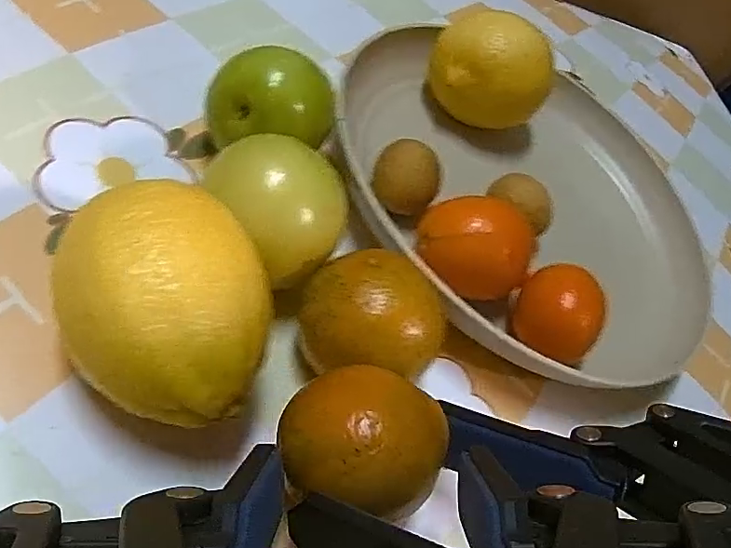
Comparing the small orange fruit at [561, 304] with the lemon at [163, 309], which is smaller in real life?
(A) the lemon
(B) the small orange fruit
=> (B)
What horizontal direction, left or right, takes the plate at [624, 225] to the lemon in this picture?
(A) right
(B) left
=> (B)
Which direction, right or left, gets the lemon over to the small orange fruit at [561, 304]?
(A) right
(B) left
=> (A)
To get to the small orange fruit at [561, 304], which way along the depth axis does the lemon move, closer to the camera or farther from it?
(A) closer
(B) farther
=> (B)
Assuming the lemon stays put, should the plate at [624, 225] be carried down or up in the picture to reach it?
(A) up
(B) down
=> (B)
